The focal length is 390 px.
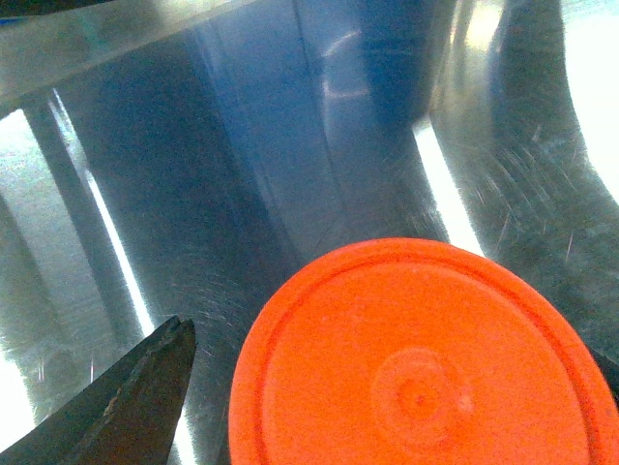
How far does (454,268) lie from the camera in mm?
68

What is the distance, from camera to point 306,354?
0.213 ft

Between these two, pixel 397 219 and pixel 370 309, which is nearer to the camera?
pixel 370 309

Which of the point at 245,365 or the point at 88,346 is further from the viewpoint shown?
the point at 88,346

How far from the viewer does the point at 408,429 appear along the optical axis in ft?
0.198

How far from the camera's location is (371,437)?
0.060 metres

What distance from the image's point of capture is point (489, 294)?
6.7cm

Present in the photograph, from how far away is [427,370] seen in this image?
0.064 metres

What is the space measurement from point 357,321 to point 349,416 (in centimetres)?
1.5

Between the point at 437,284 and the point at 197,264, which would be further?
the point at 197,264

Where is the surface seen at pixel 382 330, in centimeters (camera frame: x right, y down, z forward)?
(1.1, 1.6, 6.6)

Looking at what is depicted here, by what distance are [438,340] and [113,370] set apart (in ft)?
0.202

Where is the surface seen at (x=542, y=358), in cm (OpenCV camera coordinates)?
(3.7, 2.0, 6.4)

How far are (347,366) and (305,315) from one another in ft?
0.037

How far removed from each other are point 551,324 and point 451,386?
0.80 inches

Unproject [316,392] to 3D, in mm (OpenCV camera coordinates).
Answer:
(0, 25, 63)

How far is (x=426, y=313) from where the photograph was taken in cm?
6.6

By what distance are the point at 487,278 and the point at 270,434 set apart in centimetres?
4.5

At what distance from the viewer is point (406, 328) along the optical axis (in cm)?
6.5

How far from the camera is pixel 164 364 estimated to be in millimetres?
81
